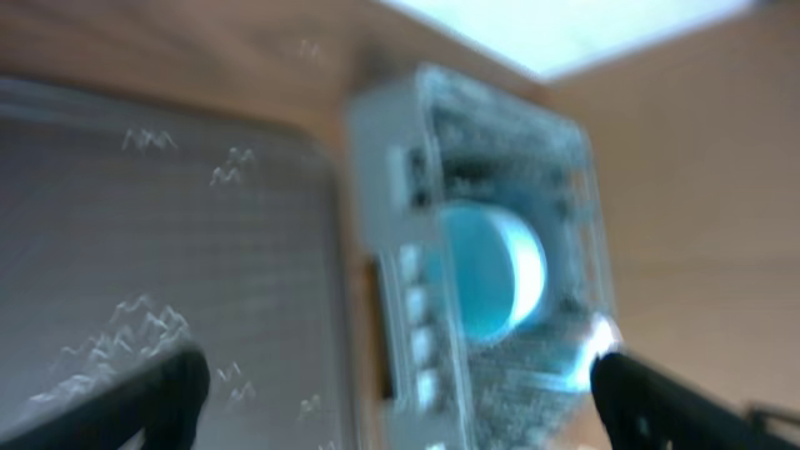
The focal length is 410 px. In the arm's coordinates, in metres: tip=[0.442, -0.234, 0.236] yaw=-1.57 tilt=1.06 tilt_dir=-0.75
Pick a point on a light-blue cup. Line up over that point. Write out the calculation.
Light-blue cup: pixel (493, 241)
Spot straight below the gripper: (94, 337)
Offset right in the picture ≈ 0.331 m
Offset up in the picture ≈ 0.100 m
Picture right, in the arm's axes = (cos(yaw), sin(yaw)) = (cos(-1.57), sin(-1.57)) = (0.001, -1.000)
Picture up, in the arm's axes = (-sin(yaw), cos(yaw)) = (1.000, 0.001)
Move = offset right * picture right + offset up * picture up = 0.331 * (0.001, -1.000) + 0.100 * (1.000, 0.001) = (0.100, -0.331) m
New position = tip + move = (0.442, -0.234) + (0.100, -0.331) = (0.542, -0.565) m
Length of the move = sqrt(0.100^2 + (-0.331)^2) = 0.346 m
Already lined up (within 0.02 m)? 0.346 >= 0.02, so no
